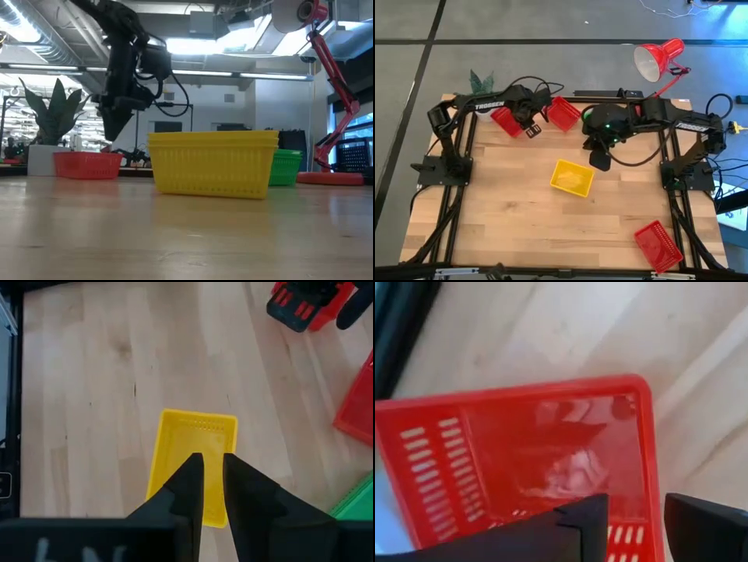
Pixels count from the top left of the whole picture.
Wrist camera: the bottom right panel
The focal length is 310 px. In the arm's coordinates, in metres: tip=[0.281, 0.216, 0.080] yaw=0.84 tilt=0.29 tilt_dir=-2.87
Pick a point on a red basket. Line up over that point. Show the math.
Red basket: at (520, 473)
Going straight down, the gripper lands at: (650, 481)
Gap right in the picture ≈ -0.096 m
Gap up in the picture ≈ -0.013 m (measured parallel to the ground, though from here the point appears above the landing spot)
Picture right, in the arm's axes = (cos(yaw), sin(yaw)) = (cos(0.84), sin(0.84)) = (0.667, 0.745)
Picture up, in the arm's axes = (-sin(yaw), cos(yaw)) = (-0.745, 0.667)
Move = gap right × picture right + gap up × picture up = -0.096 × (0.667, 0.745) + (-0.013) × (-0.745, 0.667) = (-0.054, -0.080) m
Goal = tip + move = (0.281, 0.216) + (-0.054, -0.080) = (0.227, 0.136) m
Length of the move = √((-0.054)² + (-0.080)²) = 0.097 m
Lined up to begin with (within 0.02 m)? 0.097 ≥ 0.02, so no
